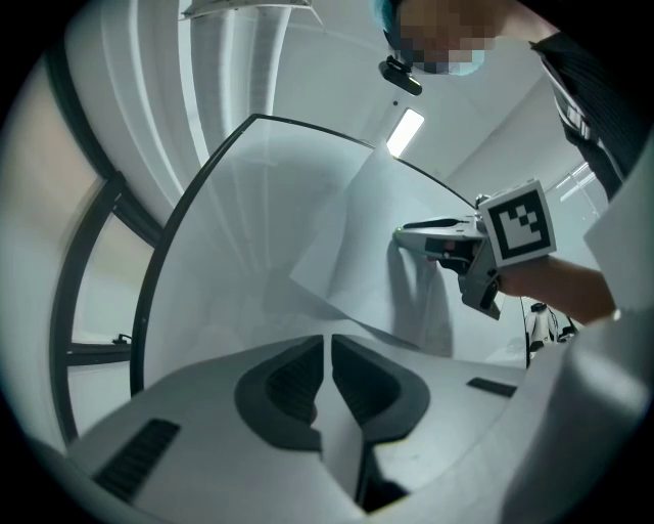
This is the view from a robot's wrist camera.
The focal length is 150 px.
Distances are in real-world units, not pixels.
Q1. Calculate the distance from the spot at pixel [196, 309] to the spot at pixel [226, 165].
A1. Approx. 22.1 cm

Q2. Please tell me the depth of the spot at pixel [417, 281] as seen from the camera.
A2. Approx. 22.5 cm

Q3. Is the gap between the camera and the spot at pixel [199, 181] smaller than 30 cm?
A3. Yes

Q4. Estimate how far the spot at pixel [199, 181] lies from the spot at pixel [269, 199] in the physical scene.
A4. Approx. 11.3 cm

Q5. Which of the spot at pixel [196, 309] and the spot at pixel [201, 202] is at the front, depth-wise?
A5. The spot at pixel [196, 309]

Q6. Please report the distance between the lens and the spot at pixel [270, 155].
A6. Approx. 23.5 cm

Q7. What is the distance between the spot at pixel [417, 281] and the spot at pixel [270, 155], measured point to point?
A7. Approx. 33.3 cm

